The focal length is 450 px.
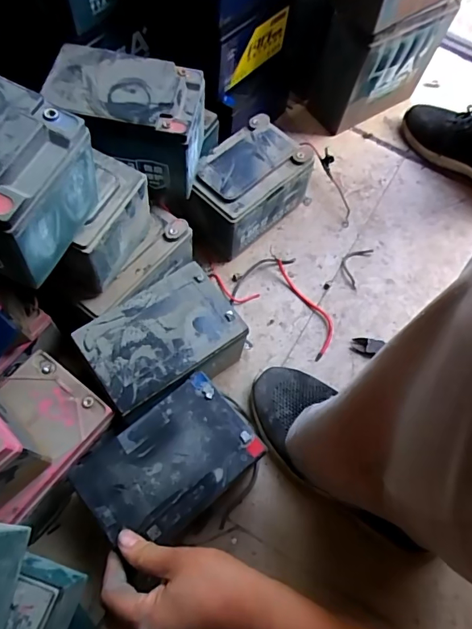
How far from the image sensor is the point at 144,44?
54.7cm

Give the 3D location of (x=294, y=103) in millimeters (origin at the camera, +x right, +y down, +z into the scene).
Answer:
(95, -343, 731)

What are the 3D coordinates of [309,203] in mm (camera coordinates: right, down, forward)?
(105, -159, 647)

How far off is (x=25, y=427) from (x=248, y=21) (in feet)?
1.66

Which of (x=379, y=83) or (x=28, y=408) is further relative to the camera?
(x=379, y=83)

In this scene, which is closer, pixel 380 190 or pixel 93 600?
pixel 93 600

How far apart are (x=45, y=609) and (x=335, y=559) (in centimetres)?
30.5

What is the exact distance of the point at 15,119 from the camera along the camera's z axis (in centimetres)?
29.0

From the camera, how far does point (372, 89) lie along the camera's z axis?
0.66 meters

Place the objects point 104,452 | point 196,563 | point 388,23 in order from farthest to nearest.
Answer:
1. point 388,23
2. point 104,452
3. point 196,563

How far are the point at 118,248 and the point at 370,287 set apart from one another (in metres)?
0.34

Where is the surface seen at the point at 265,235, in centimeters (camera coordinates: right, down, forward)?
(4.1, -10.7, 61.5)

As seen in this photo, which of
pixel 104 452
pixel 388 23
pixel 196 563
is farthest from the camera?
pixel 388 23

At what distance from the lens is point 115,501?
0.38 m

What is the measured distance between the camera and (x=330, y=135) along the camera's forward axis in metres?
0.71

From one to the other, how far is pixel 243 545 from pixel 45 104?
0.43 m

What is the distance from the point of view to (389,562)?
464 millimetres

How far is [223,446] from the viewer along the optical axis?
1.329ft

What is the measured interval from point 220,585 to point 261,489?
0.18 meters

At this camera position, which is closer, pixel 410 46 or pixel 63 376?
pixel 63 376

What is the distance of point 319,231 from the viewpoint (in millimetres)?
632

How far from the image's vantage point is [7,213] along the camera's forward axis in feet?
0.89

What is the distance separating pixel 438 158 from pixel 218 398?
526 millimetres
